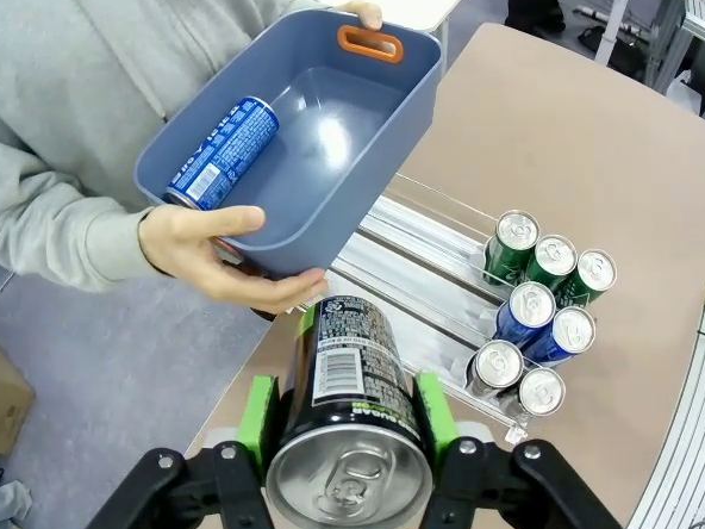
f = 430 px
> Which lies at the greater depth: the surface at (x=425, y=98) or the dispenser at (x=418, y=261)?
The dispenser at (x=418, y=261) is more distant.
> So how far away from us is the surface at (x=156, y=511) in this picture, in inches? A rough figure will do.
Estimated at 3 inches.
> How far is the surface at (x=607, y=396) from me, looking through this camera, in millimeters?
It's roughly 510 millimeters from the lens.
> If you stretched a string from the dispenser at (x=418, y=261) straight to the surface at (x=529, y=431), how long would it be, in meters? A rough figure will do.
Close to 0.29 meters.
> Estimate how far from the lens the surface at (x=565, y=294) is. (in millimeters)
Depth: 486 millimeters.
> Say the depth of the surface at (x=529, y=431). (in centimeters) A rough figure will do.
Around 51 centimeters.
